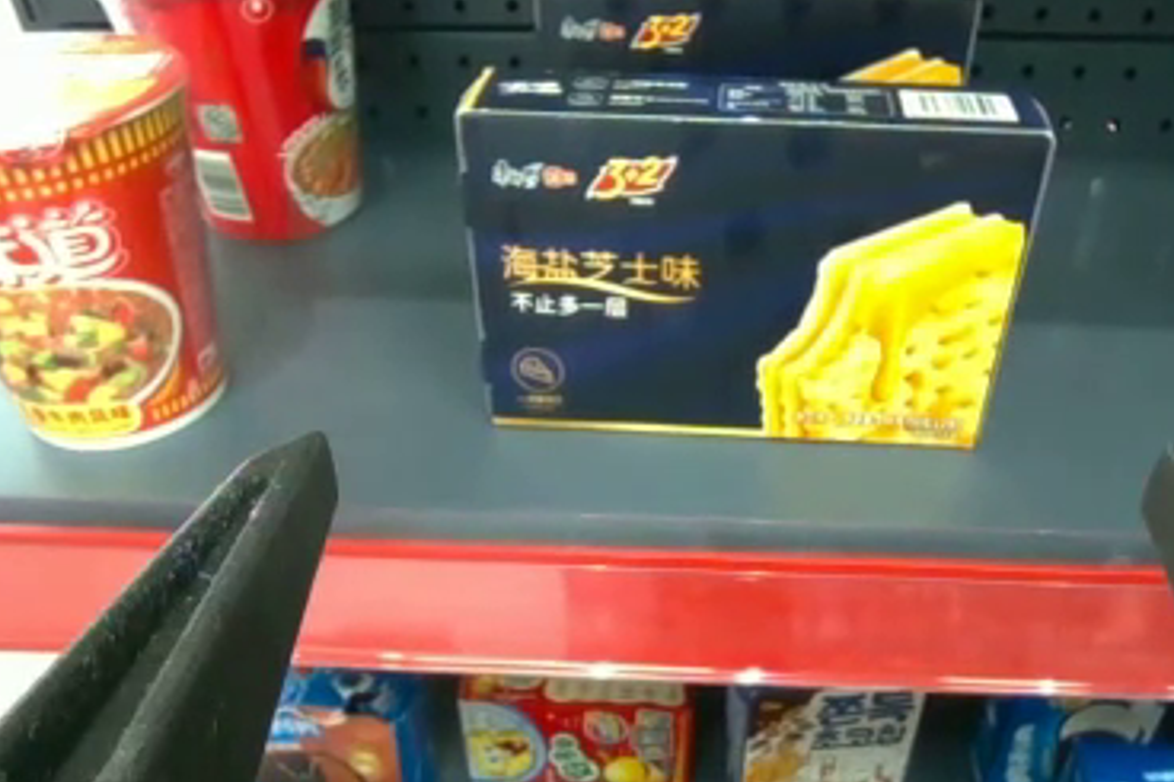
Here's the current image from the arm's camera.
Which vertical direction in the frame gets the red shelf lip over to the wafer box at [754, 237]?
Up.
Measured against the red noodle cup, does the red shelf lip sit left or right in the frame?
Right.
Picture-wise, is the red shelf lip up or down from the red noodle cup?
Down.
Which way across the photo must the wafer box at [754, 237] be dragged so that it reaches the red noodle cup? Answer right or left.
Left.
